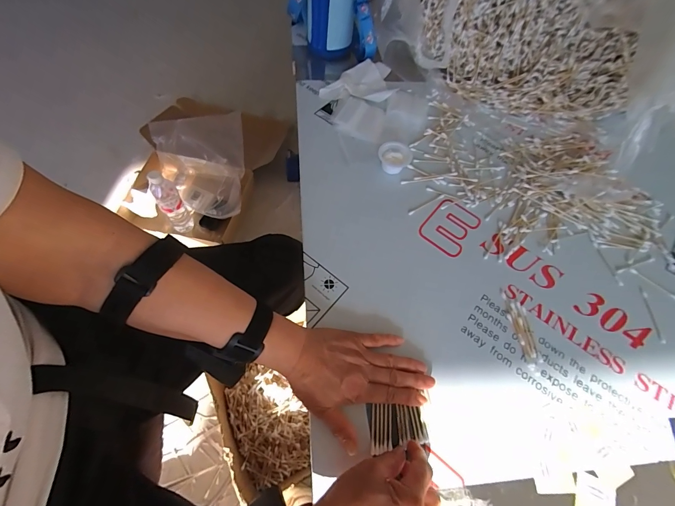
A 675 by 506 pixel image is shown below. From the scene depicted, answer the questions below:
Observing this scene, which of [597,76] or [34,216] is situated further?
[597,76]

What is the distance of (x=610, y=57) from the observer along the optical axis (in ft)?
1.83

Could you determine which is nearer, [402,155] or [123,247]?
[123,247]

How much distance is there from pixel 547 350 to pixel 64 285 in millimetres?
511

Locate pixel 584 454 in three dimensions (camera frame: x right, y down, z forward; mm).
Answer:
(278, 228, 355)

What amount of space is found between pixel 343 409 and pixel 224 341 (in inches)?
6.20

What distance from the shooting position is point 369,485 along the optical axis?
272mm

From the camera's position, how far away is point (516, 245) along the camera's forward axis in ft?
1.55

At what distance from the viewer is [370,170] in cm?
51.8

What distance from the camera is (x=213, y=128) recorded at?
948 mm

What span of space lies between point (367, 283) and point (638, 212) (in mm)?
462

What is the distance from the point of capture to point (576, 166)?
52.5 cm

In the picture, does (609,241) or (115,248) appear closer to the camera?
(115,248)

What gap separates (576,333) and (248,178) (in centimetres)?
89.8

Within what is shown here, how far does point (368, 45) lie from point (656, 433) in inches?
29.21

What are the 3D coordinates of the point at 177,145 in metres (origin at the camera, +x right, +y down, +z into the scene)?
(-0.491, -0.331, 0.968)

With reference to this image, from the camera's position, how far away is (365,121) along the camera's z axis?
57.3 centimetres

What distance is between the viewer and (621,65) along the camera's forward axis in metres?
0.56

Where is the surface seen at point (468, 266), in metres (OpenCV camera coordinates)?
(0.188, 0.019, 0.452)

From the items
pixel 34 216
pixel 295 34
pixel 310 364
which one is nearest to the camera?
pixel 34 216

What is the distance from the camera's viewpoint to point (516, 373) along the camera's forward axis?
0.39 meters

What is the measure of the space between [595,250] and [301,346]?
468mm

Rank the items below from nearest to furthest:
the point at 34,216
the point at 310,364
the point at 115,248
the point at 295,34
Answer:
1. the point at 34,216
2. the point at 115,248
3. the point at 310,364
4. the point at 295,34
